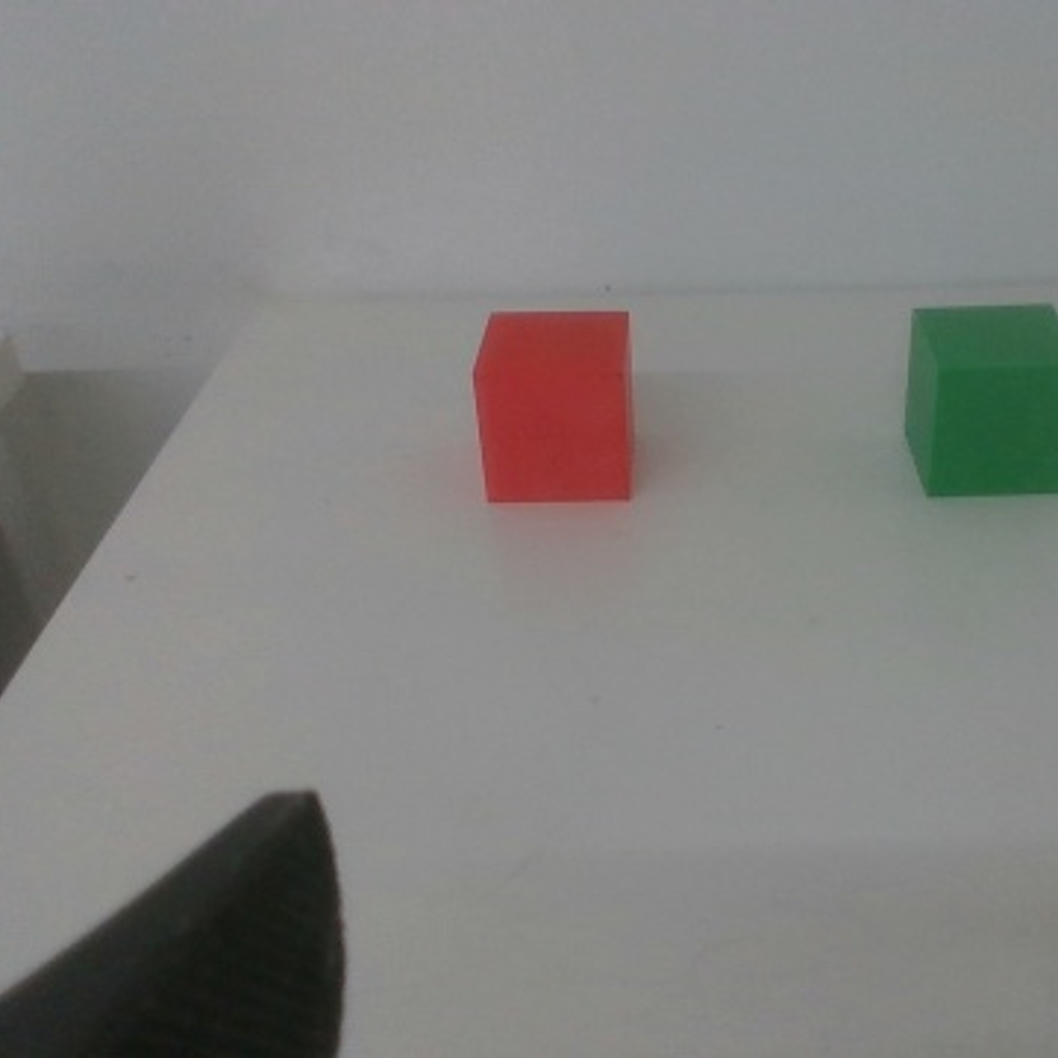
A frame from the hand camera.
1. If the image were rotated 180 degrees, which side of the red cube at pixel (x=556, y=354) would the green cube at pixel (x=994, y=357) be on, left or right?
Left
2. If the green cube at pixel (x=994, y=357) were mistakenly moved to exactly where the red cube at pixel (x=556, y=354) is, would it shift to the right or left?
Left
